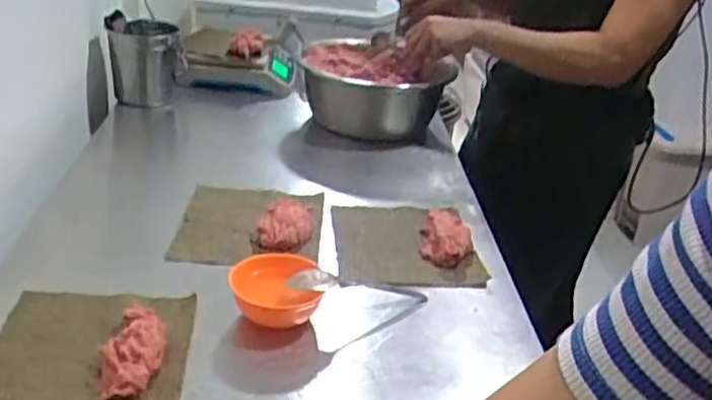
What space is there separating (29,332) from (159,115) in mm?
620

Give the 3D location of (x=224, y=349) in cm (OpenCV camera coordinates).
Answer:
(-13.3, 15.1, 75.1)

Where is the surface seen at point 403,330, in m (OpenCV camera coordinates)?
(0.052, 0.142, 0.810)

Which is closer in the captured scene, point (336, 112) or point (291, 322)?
point (291, 322)

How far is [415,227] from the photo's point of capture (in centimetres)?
100.5

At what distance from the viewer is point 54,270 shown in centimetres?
85.6

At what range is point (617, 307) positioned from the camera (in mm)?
286

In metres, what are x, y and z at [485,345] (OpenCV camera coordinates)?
(0.138, 0.156, 0.793)

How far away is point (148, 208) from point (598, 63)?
0.75 m

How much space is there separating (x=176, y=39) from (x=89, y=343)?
0.77 metres

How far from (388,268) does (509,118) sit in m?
0.52

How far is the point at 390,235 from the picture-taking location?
98.5 cm

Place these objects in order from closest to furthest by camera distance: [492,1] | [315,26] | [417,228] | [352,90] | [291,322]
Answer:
1. [291,322]
2. [417,228]
3. [352,90]
4. [492,1]
5. [315,26]

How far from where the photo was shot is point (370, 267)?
0.91m

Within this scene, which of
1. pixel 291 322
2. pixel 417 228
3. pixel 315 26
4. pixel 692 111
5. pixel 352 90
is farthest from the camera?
pixel 692 111

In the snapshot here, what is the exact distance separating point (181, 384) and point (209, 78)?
0.90 m

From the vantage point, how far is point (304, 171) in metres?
1.23

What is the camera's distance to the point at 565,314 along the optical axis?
1476mm

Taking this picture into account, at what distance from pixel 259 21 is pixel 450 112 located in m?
0.54

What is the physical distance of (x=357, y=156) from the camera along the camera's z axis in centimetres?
124.0

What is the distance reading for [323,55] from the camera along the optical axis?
128.2 centimetres

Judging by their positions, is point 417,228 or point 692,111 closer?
point 417,228
